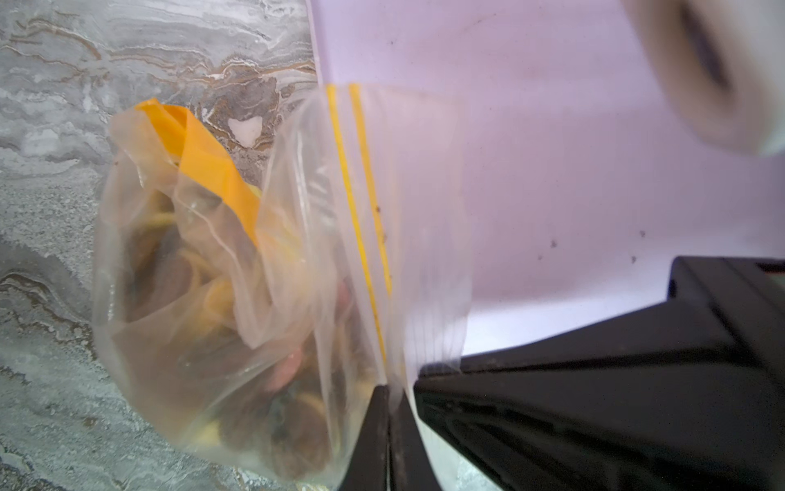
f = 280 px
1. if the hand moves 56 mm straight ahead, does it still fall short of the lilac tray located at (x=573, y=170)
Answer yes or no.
Yes
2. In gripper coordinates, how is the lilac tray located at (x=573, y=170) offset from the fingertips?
Using the gripper's own axes, the move from the fingertips to the lilac tray located at (x=573, y=170) is 107 mm right, 51 mm up and 97 mm forward.
